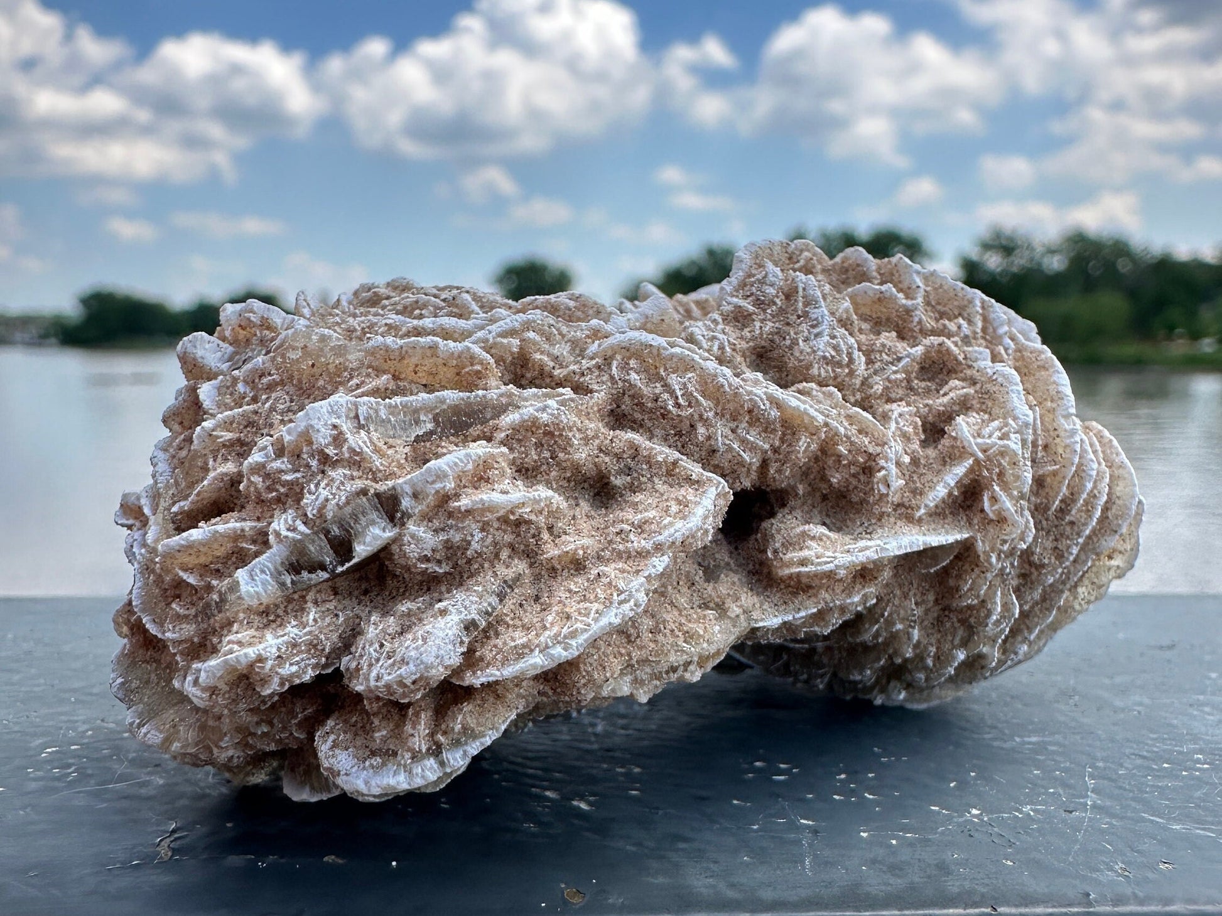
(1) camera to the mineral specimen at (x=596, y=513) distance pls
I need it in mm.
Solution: 180mm.
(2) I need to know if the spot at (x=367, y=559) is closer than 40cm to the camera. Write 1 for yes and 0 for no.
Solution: 1
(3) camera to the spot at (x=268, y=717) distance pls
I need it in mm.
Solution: 178mm.
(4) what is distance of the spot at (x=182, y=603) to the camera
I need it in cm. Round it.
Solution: 18cm.
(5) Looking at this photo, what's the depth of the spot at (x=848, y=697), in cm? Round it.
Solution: 21cm.
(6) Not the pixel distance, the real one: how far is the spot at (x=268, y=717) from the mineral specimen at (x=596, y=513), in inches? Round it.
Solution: 2in.
